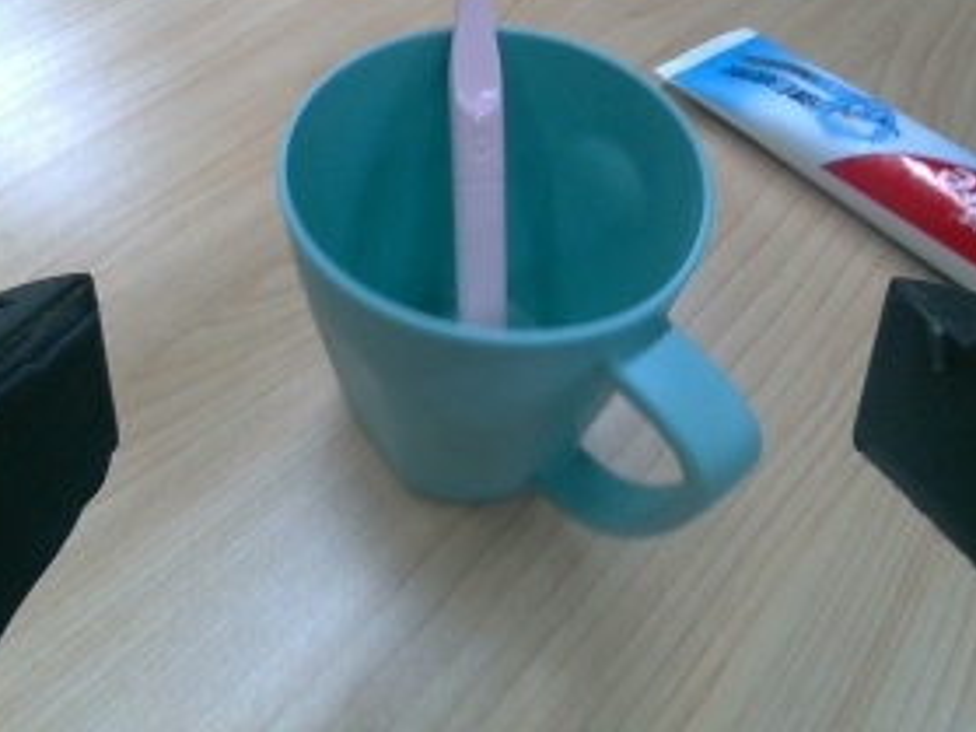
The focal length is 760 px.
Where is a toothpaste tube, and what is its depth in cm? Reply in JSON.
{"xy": [939, 197], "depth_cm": 25.3}
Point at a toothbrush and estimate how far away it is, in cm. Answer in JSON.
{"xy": [477, 82], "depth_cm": 16.4}
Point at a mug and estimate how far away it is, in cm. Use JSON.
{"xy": [477, 401], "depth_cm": 15.1}
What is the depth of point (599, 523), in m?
0.179
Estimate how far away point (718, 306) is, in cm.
25.7
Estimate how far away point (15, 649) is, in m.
0.191
